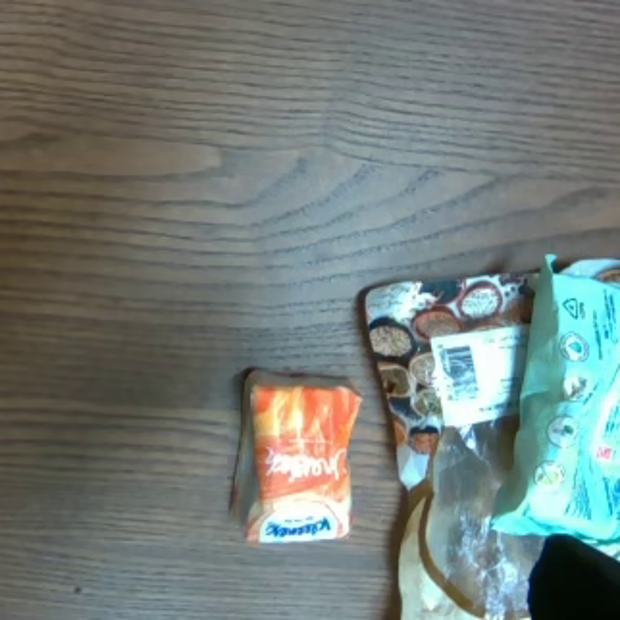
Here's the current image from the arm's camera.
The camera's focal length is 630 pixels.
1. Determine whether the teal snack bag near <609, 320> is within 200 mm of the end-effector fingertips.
no
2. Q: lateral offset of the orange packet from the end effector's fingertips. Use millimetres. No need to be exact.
right by 32 mm
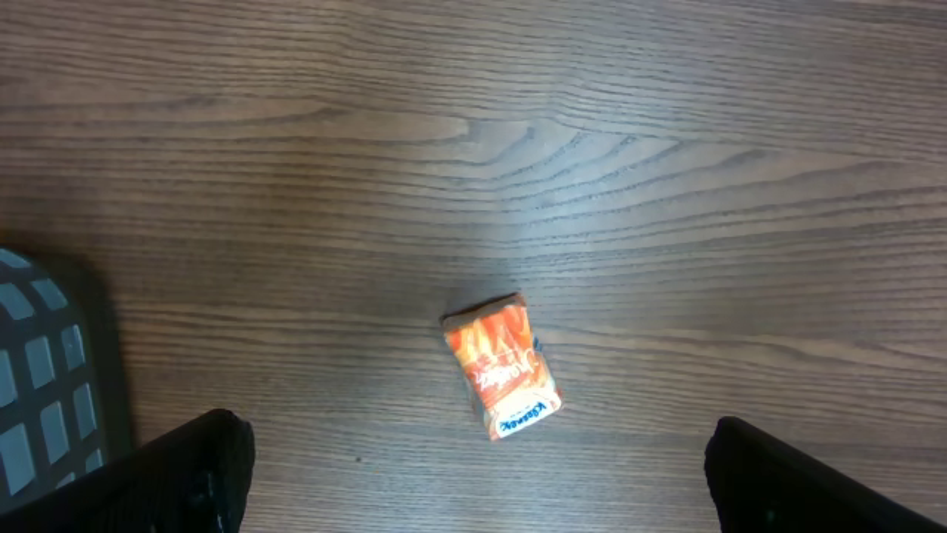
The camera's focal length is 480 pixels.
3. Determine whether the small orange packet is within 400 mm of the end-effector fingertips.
yes
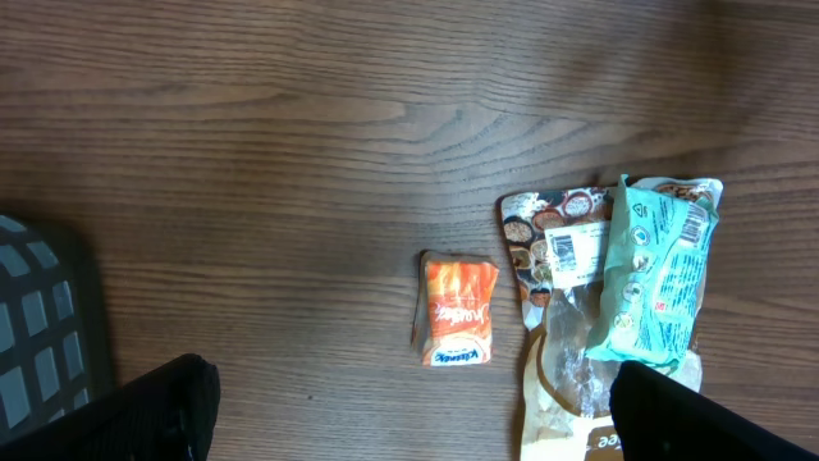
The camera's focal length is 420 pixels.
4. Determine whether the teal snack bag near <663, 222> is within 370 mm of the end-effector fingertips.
yes
